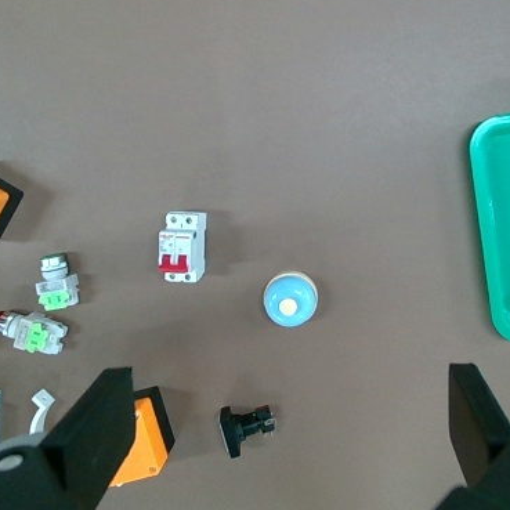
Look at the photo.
How much left-right adjustment before the fingers are lined up with the circuit breaker @ (183, 245)? Reply in plain English. Estimate: 14.1 cm to the left.
What's the camera's distance to the circuit breaker @ (183, 245)? Reply in plain English. Approximately 58.1 cm.
